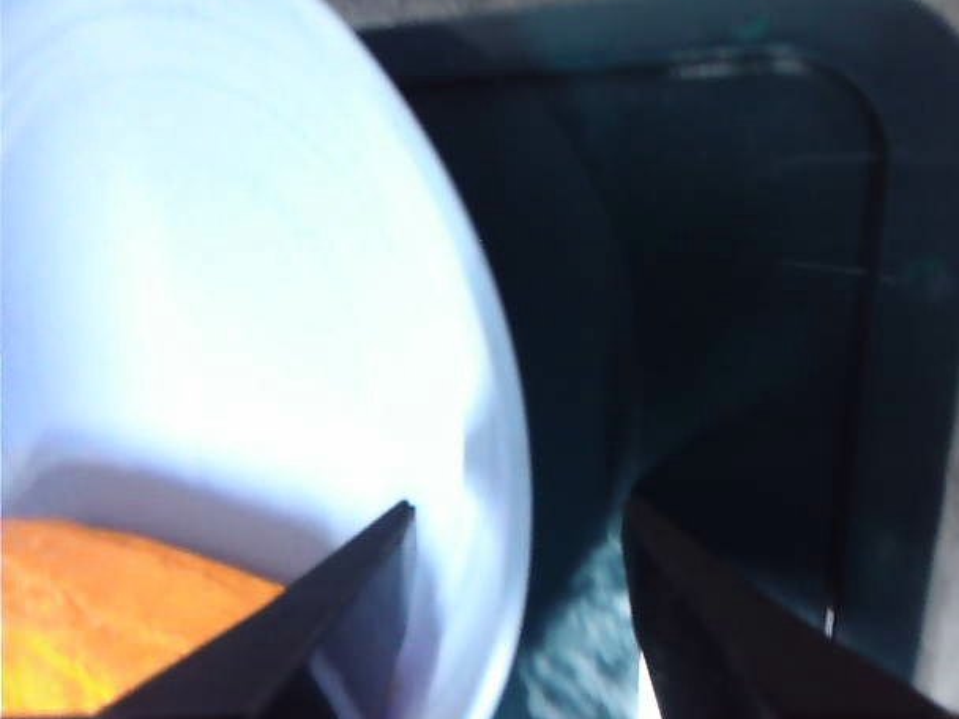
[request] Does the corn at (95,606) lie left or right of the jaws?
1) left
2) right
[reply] 1
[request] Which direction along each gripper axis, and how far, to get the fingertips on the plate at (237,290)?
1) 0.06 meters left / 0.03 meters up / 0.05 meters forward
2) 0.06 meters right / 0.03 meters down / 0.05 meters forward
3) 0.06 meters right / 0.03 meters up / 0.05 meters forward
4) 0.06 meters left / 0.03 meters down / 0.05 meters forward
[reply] 1
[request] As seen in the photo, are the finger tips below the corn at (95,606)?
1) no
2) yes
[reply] 1
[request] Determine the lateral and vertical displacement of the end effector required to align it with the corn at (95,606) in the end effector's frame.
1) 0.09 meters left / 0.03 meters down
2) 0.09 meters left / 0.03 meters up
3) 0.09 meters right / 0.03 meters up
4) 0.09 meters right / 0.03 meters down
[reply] 1
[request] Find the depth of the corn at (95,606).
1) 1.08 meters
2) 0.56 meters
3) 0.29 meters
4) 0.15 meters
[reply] 4
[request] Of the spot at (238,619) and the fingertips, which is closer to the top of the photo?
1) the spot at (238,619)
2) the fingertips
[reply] 2
